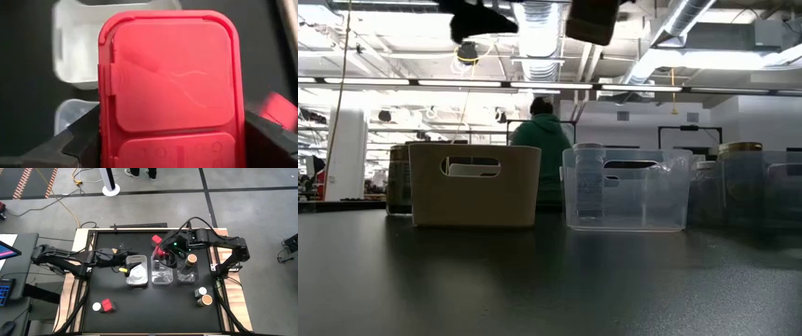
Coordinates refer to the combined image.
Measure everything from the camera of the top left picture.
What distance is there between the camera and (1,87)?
39.0 centimetres

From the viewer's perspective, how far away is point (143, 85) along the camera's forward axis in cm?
7.7

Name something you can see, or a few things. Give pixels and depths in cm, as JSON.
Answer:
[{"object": "red spice box", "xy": [172, 103], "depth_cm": 7.7}]

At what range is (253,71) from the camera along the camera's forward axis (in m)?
0.46

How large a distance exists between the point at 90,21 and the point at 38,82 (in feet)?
0.47

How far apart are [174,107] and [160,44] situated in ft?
0.07

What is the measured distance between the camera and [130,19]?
3.09 inches

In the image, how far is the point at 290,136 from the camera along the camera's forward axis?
70 mm

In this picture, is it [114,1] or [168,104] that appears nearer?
[168,104]

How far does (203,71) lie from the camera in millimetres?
79

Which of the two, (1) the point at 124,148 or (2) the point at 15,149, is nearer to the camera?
(1) the point at 124,148

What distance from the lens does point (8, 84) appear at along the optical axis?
15.48 inches

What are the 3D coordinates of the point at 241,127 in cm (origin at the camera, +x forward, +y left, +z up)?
(8.2, -3.2, -1.5)

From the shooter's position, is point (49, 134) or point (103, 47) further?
point (49, 134)

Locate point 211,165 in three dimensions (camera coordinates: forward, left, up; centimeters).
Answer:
(7.9, -2.0, -2.6)

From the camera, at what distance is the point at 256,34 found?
1.586ft

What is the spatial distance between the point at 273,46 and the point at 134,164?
0.49 meters

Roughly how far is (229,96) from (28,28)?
435 millimetres
